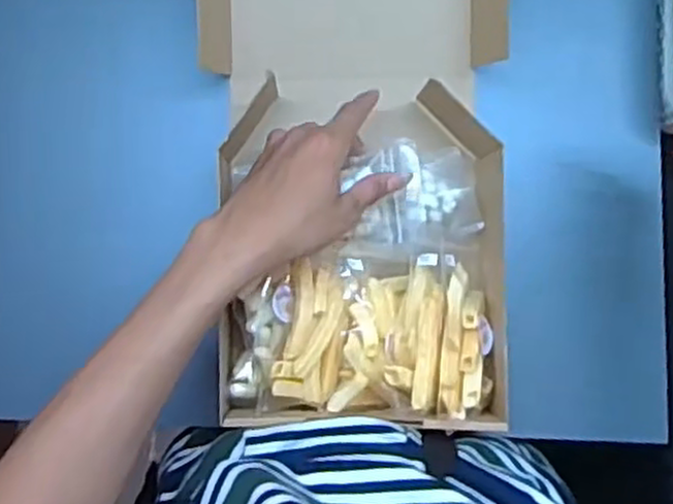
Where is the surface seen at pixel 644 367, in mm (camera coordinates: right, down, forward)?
(244, 92, 659)

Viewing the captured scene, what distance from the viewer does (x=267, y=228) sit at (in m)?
0.503

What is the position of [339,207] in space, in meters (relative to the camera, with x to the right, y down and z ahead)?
(0.000, -0.031, 0.530)

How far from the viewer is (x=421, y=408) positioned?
57.2cm

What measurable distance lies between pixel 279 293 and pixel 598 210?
284 mm

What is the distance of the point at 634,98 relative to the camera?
67.1cm

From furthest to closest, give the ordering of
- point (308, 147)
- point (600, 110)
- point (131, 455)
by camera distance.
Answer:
point (600, 110)
point (308, 147)
point (131, 455)

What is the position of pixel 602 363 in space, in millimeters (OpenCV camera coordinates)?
(216, 92, 673)

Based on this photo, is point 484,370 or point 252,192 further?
point 484,370

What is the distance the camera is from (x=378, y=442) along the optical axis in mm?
549

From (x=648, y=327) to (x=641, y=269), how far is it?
0.047 m

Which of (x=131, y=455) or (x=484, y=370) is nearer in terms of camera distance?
(x=131, y=455)

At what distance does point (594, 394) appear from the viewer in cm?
67.2

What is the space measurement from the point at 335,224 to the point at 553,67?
0.281 metres

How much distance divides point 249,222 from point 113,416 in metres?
0.150

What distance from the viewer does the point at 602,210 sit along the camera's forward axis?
2.220 ft

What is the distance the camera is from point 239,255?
0.493 m

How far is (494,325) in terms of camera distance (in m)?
0.613

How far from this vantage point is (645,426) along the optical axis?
2.142ft

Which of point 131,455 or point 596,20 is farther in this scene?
point 596,20

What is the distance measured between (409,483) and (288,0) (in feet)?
1.389

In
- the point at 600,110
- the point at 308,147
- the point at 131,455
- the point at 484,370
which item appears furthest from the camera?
the point at 600,110

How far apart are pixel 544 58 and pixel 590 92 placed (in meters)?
0.049
